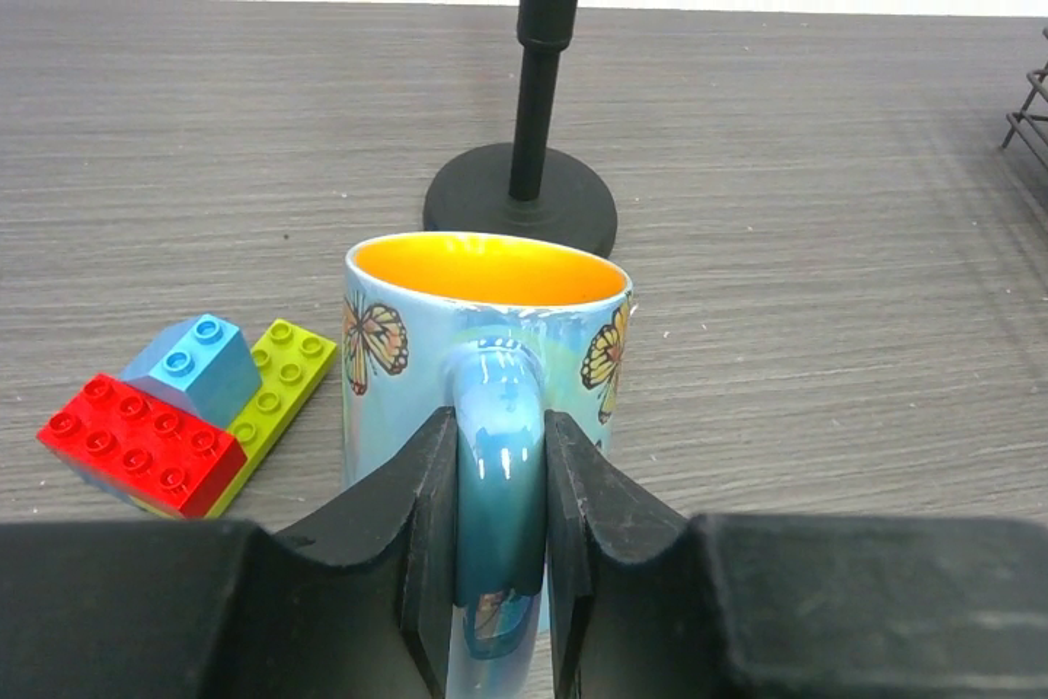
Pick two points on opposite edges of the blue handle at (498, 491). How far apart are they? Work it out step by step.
True size ≈ 6.8 cm
Endpoints: (495, 338), (503, 654)
Size in pixels = √((503 − 495)² + (654 − 338)²) = 316 px
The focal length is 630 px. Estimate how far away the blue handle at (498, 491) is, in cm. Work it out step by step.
Distance = focal length × true size ÷ size in pixels = 630 × 6.8 ÷ 316 = 13.6 cm
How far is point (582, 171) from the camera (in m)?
0.369
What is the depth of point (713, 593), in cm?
3.7
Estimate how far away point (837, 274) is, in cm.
36.0
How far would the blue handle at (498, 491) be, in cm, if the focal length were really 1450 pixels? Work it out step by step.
Distance = focal length × true size ÷ size in pixels = 1450 × 6.8 ÷ 316 = 31.2 cm
